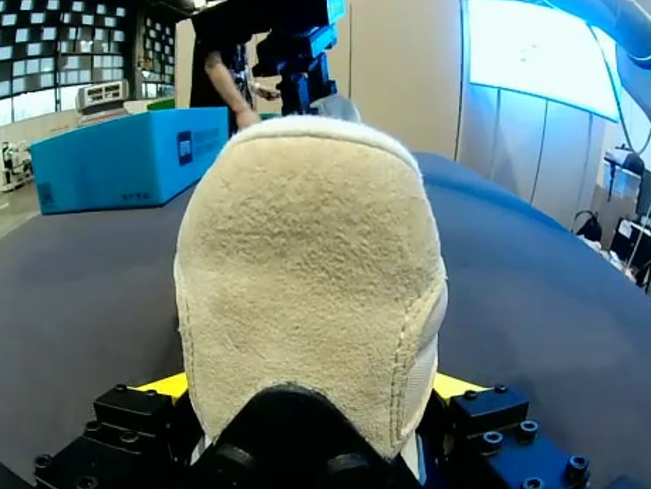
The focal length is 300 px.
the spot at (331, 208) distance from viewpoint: 7 cm.
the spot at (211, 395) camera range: 7 cm.
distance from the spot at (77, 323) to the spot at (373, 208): 22 cm.
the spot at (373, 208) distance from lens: 7 cm.
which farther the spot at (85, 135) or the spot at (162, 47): The spot at (162, 47).
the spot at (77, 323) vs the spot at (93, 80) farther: The spot at (93, 80).
